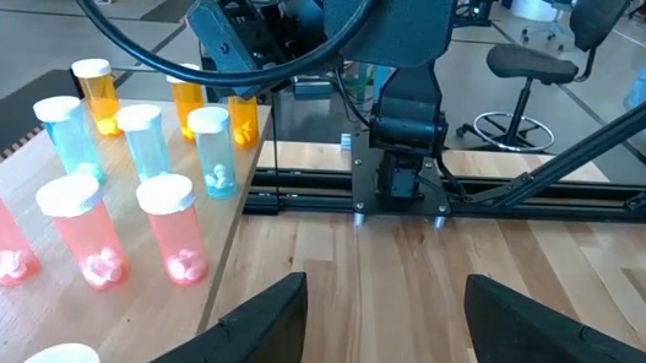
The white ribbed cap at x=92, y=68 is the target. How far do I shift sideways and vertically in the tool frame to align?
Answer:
236 millimetres to the left, 66 millimetres up
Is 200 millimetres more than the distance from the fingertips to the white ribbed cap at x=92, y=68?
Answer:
no
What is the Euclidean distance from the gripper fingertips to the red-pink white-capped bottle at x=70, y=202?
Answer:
176 millimetres
